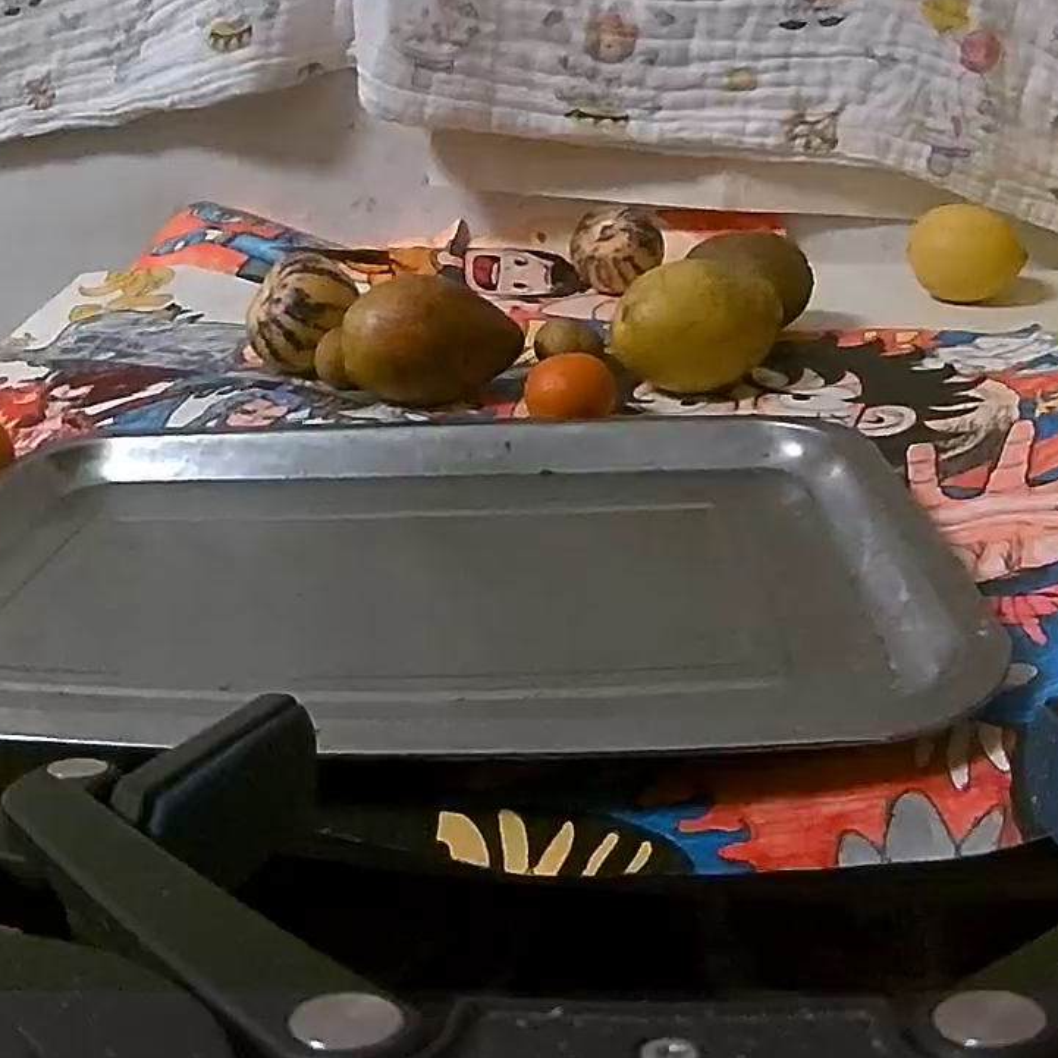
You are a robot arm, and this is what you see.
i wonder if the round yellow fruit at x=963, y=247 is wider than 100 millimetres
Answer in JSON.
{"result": false}
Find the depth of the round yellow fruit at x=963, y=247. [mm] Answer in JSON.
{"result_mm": 566}
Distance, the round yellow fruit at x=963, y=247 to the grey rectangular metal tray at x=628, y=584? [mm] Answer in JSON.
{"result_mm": 347}
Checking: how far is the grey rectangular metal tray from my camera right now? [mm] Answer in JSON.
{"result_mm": 297}
